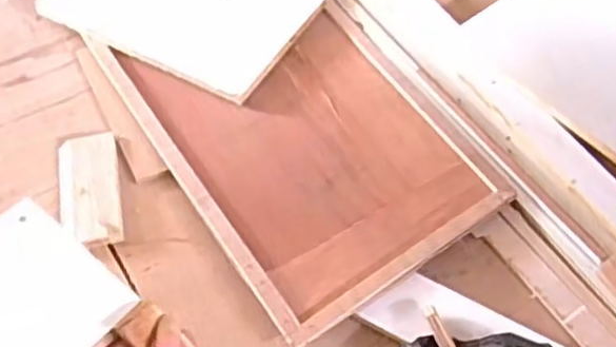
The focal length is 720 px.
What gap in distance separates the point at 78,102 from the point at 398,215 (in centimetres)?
45.4

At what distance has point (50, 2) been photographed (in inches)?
42.65

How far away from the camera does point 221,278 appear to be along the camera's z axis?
2.862 feet

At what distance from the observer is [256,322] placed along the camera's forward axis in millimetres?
841

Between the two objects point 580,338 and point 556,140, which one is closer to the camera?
point 580,338

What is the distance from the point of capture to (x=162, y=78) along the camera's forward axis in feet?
3.292

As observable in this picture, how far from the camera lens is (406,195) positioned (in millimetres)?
898

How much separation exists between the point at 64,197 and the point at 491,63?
578mm

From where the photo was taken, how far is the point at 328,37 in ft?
3.384

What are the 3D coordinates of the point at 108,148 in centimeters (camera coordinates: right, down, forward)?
(-24.6, -3.3, 96.6)

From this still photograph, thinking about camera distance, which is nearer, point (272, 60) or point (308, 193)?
point (308, 193)

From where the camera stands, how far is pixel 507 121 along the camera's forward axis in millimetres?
926

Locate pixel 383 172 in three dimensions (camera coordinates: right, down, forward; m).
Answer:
(0.098, -0.001, 0.923)

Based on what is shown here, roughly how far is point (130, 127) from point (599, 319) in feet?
2.076

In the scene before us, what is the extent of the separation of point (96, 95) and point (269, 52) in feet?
0.762

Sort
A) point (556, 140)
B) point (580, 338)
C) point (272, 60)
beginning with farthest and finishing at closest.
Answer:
point (272, 60)
point (556, 140)
point (580, 338)

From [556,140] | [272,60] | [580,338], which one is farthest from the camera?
[272,60]

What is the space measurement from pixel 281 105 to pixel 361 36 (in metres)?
0.163

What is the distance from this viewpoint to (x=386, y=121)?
38.00 inches

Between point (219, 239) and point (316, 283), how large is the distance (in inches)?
4.96

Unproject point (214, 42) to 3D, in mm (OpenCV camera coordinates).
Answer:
(-125, -181, 1023)

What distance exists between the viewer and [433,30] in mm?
1025
